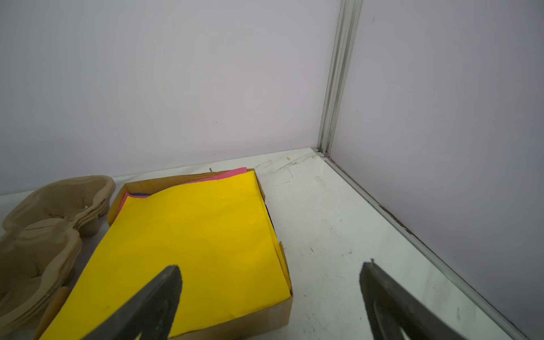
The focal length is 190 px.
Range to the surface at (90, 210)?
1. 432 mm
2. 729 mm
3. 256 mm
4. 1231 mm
3
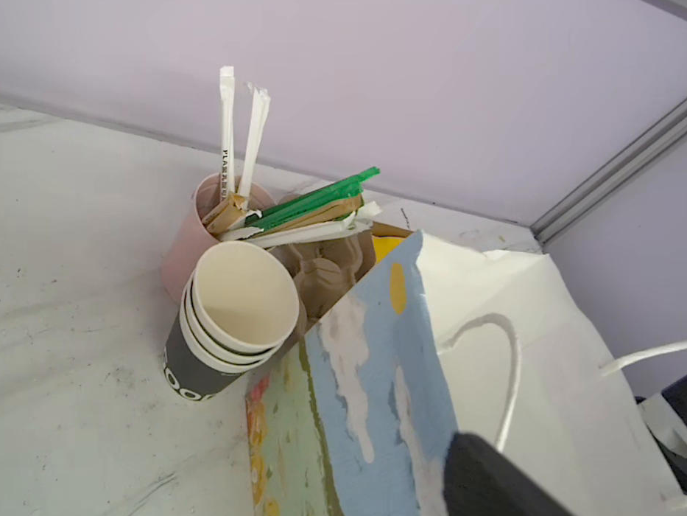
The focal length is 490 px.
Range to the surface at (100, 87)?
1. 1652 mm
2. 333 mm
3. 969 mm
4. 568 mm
4
